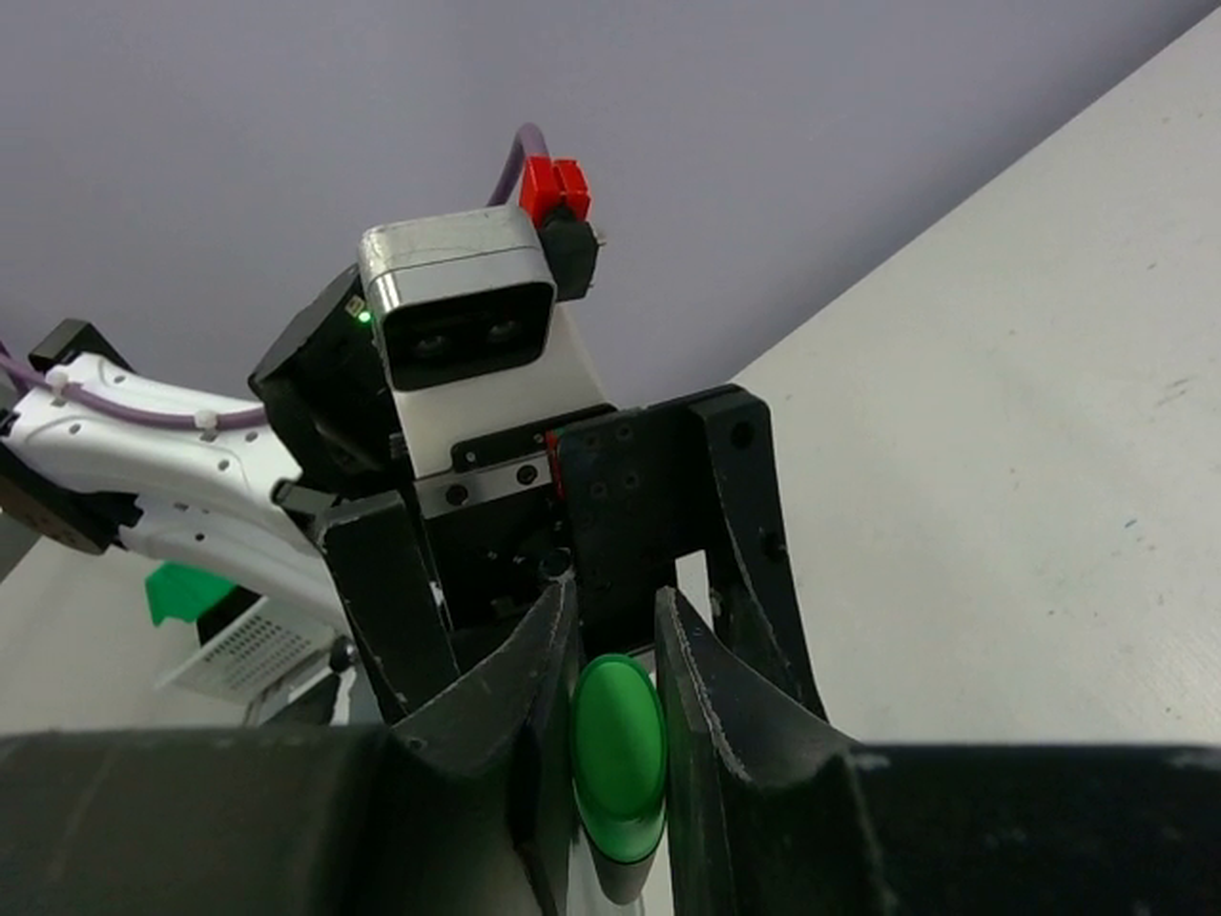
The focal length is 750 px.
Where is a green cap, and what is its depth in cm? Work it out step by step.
Location: (617, 707)
Opposite edges: (618, 655), (618, 861)
Size in pixels = 861 - 655 = 206 px
True size ≈ 3.1 cm
Distance = focal length * true size / size in pixels = 750 * 3.1 / 206 = 11.3 cm
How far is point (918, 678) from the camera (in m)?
0.43
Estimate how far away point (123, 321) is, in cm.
65.8
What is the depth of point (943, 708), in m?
0.41
